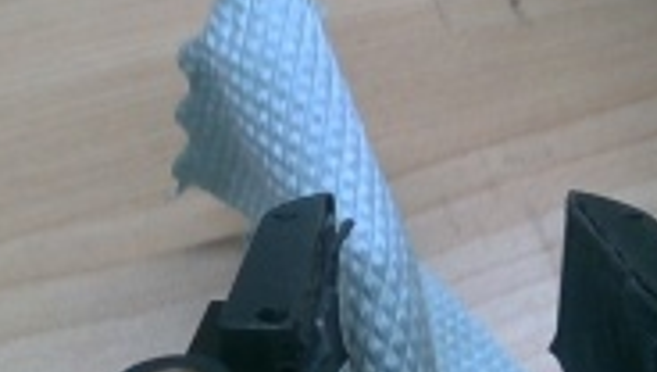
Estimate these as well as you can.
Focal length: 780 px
> Estimate the distance from the camera to pixel (544,26). Use m. Round it.
0.21 m.
> Find the distance between pixel (551,223) and the camera. Use m. Round it.
0.18 m.
> Which is more close to camera, pixel (301,62) or pixel (612,66)?
Pixel (301,62).
> I want to know how far pixel (141,173) is from pixel (612,66). Use m. Round it.
0.13 m.
> Depth to pixel (141,173), please. Use m. Round it.
0.19 m.
